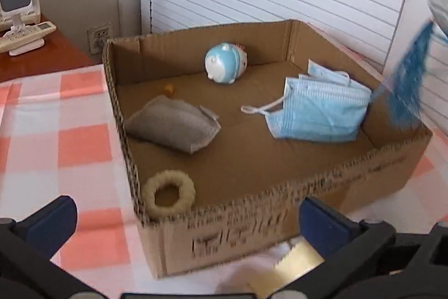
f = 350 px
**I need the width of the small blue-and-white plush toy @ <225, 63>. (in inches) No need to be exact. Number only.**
2

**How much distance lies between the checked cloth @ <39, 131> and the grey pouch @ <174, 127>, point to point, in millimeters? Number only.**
155

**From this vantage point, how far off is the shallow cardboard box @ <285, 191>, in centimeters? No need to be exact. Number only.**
21

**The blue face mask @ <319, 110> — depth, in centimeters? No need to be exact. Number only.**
32

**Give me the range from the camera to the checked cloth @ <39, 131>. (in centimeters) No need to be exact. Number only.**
36

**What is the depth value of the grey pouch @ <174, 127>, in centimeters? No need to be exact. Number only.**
32

